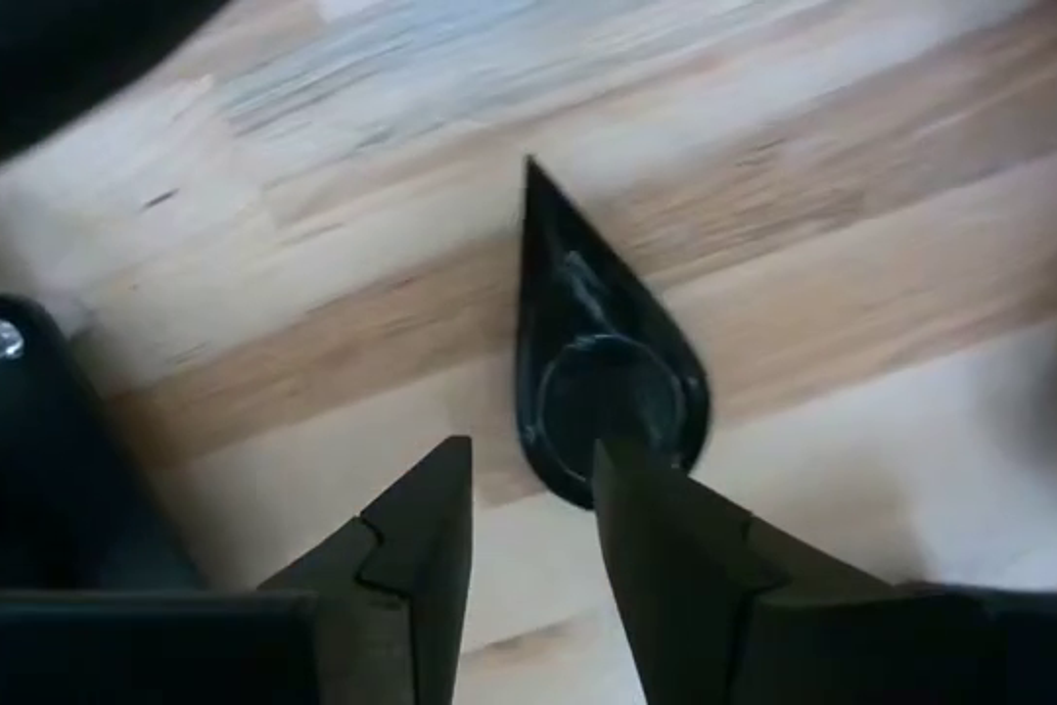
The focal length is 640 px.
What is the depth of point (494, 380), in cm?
16.5
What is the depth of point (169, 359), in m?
0.158
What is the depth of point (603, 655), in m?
0.192
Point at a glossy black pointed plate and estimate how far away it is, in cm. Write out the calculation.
Location: (607, 369)
Edges: (517, 334), (682, 334)
Apparent span = 682 - 517 = 165 px
Actual span: about 3.9 cm
Distance = focal length * actual span / apparent span = 640 * 3.9 / 165 = 15.1 cm
